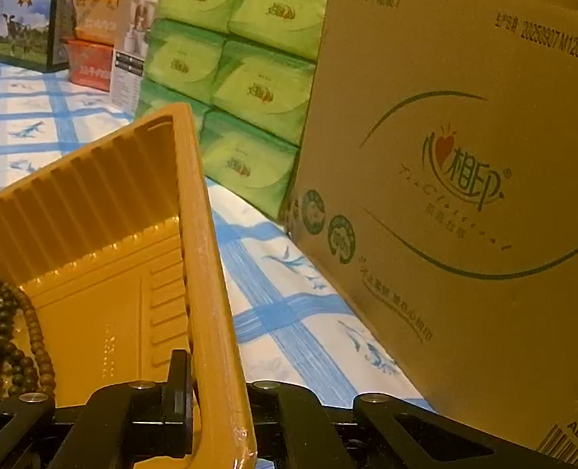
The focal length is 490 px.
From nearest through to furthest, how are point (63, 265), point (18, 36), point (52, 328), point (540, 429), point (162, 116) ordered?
point (540, 429), point (52, 328), point (162, 116), point (63, 265), point (18, 36)

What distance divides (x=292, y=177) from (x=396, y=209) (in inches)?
6.41

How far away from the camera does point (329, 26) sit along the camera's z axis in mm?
400

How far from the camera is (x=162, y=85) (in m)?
0.582

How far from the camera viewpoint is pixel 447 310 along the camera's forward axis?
311 mm

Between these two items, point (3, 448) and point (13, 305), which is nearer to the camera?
point (3, 448)

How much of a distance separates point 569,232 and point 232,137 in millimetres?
380

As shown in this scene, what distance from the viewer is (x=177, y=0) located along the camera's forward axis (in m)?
0.541

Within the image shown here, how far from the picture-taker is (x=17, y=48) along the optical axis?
32.58 inches

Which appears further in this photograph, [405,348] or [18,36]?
[18,36]

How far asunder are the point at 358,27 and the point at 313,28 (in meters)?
0.091

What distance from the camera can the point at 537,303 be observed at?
0.247 metres

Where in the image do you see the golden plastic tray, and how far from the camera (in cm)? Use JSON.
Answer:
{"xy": [69, 176], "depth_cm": 30.3}

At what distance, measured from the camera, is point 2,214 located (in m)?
0.302

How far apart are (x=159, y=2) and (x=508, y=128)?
1.557 ft

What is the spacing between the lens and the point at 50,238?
12.32 inches

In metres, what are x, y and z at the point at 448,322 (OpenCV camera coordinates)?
(0.106, 0.057, 0.311)

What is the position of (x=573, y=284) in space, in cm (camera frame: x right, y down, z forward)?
(15.0, 2.5, 22.6)
